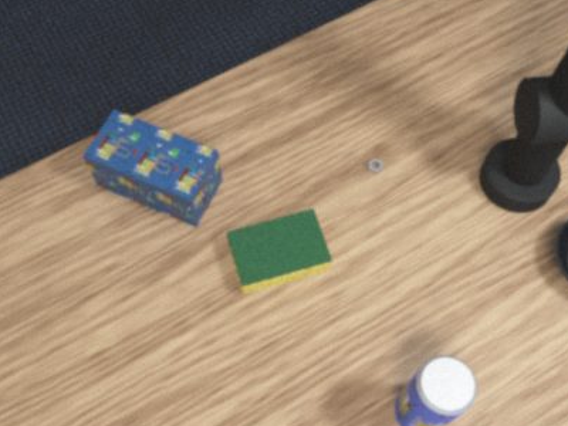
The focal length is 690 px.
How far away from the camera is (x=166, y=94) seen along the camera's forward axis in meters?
1.766

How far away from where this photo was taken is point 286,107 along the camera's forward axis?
0.887 meters

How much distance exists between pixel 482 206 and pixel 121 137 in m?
0.431

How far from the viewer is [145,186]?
0.767m

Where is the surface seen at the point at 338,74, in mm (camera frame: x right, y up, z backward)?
(72, 182, -910)

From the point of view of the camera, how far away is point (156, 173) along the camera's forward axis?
29.87 inches

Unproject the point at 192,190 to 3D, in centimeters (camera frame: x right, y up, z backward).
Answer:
(-10.1, 2.4, -74.9)

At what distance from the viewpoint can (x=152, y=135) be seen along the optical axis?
781 mm

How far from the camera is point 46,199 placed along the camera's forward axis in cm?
82.4

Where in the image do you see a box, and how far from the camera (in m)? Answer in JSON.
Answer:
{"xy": [155, 168], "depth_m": 0.762}

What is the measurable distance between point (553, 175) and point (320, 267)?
293 millimetres

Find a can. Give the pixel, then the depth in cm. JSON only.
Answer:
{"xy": [435, 395], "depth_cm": 59.0}

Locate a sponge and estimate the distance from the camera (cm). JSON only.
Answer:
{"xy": [279, 250], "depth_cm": 76.3}

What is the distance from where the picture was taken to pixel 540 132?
679 mm

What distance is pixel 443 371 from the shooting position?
59.9 centimetres
